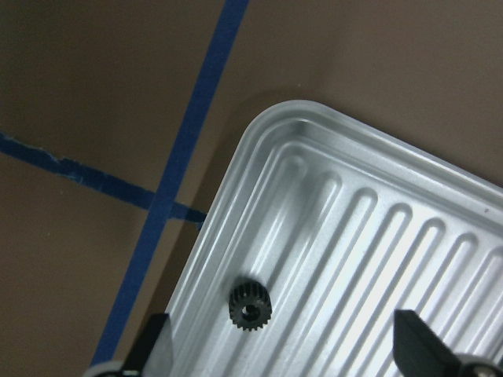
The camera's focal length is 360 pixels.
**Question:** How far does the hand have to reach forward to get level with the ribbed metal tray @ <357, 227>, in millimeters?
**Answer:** about 26 millimeters

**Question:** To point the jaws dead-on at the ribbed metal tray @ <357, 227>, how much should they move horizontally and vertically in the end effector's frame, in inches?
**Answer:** right by 1.6 inches; up by 1.5 inches

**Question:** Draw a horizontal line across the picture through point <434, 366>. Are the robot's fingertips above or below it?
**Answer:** above

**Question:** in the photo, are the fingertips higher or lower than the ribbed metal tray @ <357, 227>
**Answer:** lower

